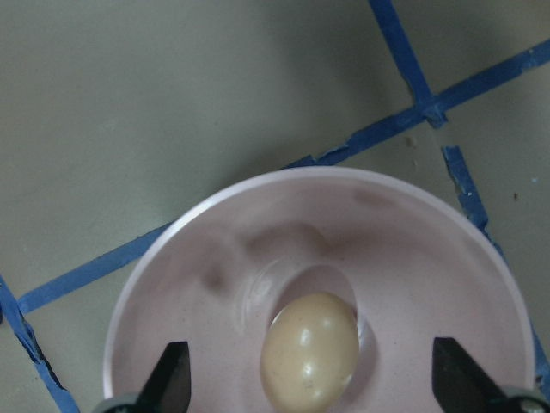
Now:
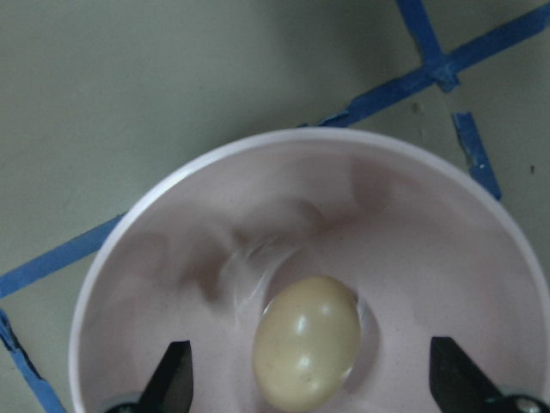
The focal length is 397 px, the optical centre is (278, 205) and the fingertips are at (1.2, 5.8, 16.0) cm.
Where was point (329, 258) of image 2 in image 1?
[331, 277]
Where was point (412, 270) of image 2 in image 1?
[407, 288]
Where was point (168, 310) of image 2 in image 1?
[185, 323]
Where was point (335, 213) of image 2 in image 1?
[337, 237]
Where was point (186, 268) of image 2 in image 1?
[201, 286]
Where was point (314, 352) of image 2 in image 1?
[316, 361]
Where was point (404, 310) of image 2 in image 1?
[400, 325]
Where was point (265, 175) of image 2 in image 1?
[274, 204]
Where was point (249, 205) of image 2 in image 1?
[259, 229]
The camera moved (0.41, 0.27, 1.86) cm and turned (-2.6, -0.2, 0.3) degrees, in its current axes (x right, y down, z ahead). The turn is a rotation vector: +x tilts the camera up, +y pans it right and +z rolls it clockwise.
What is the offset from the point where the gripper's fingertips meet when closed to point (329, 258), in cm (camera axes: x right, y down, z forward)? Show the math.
Same point in image 1: (331, 277)
Lens distortion: small
Corrected for the turn = (331, 277) rotated by (2.6, 0.2, -0.3) degrees = (332, 258)
Parallax in x = 332 − 329 = 3 px, too small to triangulate
Depth by eye ≈ 18.0 cm
Right of the camera = (x − centre x) × depth ÷ focal length = (329 − 278) × 18.0 ÷ 397 = 2.3 cm
Down from the camera = (y − centre y) × depth ÷ focal length = (258 − 205) × 18.0 ÷ 397 = 2.4 cm
From the fingertips = (right, down, depth) − fingertips = (2.3, 2.4, 18.0) − (1.2, 5.8, 16.0) = (1.1, -3.4, 2.0) cm
Would the fingertips close on that exact spot? no
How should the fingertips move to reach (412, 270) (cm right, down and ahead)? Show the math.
Same point in image 1: (407, 288)
Lens distortion: small
Corrected for the turn = (407, 288) rotated by (2.6, 0.2, -0.3) degrees = (408, 269)
Parallax in x = 408 − 412 = -4 px, too small to triangulate
Depth by eye ≈ 16.8 cm
Right of the camera = (x − centre x) × depth ÷ focal length = (412 − 278) × 16.8 ÷ 397 = 5.7 cm
Down from the camera = (y − centre y) × depth ÷ focal length = (270 − 205) × 16.8 ÷ 397 = 2.8 cm
From the fingertips = (right, down, depth) − fingertips = (5.7, 2.8, 16.8) − (1.2, 5.8, 16.0) = (4.5, -3.0, 0.8) cm
Would the fingertips close on that exact spot? no
